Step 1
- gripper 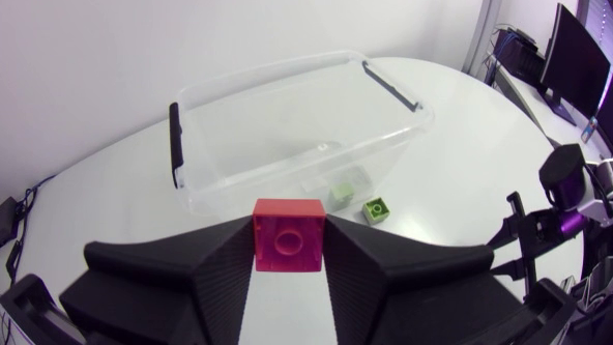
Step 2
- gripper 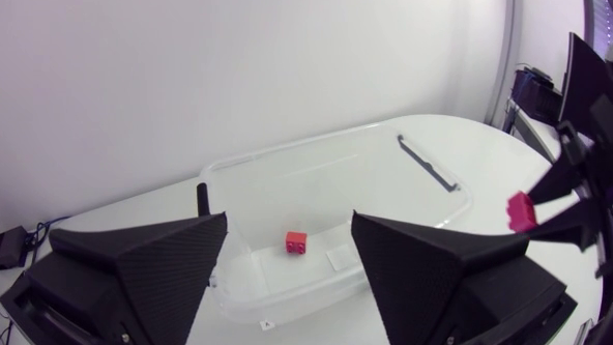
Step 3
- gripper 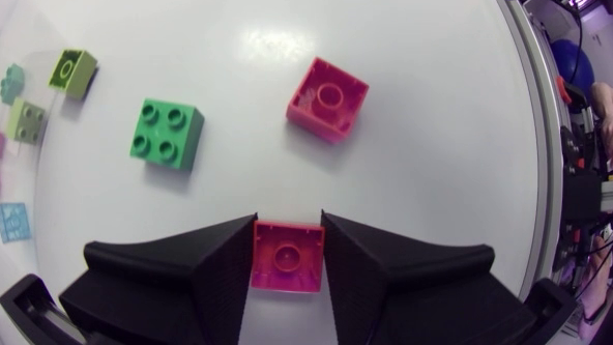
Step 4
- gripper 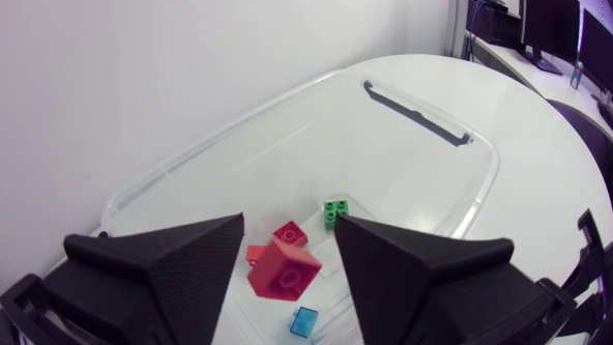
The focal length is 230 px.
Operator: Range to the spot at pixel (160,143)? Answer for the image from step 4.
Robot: About 379 millimetres.
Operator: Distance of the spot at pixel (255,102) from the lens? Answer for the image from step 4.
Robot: About 492 millimetres.
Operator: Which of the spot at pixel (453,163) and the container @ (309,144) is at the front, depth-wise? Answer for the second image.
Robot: The container @ (309,144).
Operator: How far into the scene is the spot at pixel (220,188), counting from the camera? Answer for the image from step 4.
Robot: About 208 millimetres.
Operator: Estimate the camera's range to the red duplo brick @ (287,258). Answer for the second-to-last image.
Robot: About 100 millimetres.
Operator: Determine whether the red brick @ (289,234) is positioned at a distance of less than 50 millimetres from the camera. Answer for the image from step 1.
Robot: No.
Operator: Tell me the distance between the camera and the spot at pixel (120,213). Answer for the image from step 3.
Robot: About 108 millimetres.
